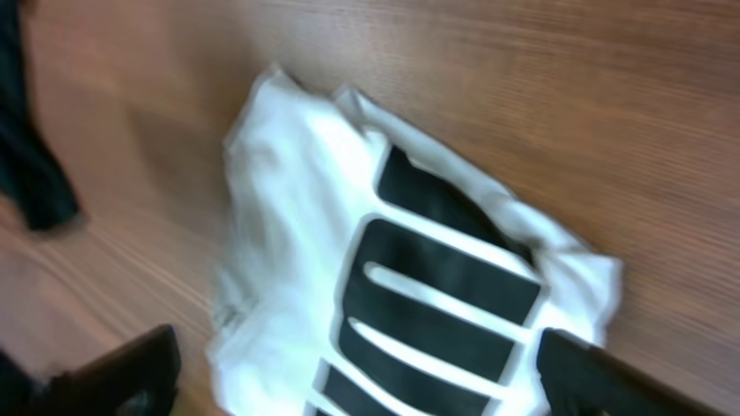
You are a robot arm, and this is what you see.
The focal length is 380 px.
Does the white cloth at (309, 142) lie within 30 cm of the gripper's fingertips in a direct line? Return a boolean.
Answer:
true
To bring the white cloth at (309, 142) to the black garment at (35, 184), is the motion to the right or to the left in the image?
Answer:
left
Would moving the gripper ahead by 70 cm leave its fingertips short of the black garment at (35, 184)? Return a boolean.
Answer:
false
